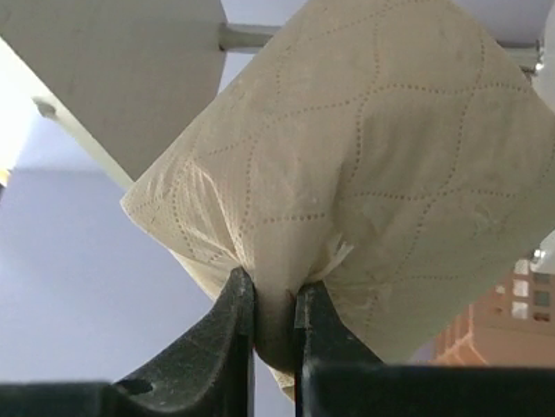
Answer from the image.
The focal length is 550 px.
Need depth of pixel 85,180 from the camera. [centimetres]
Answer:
87.5 centimetres
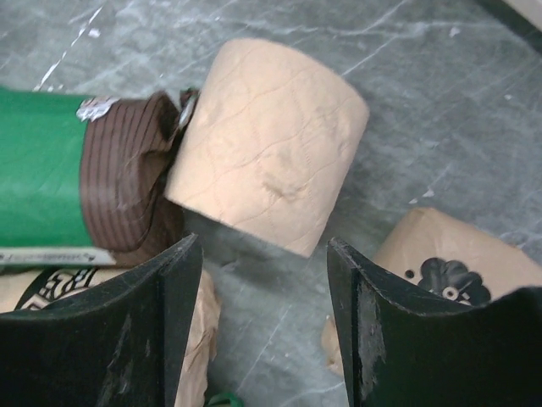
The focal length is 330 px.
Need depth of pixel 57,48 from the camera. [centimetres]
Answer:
27.9 centimetres
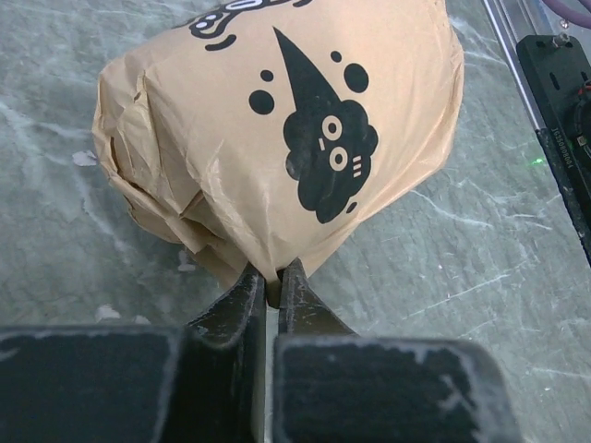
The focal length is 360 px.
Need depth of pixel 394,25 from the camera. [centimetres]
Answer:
13.1 centimetres
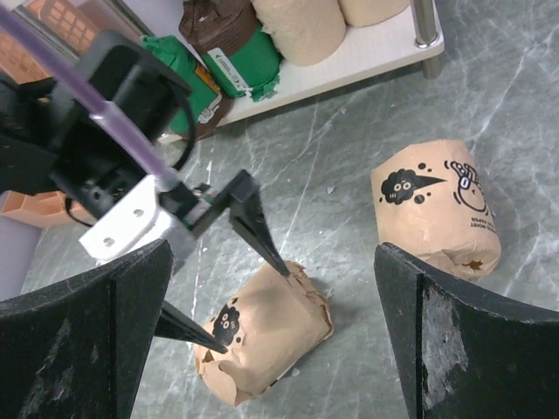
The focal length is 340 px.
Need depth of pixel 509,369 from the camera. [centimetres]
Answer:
6.5 centimetres
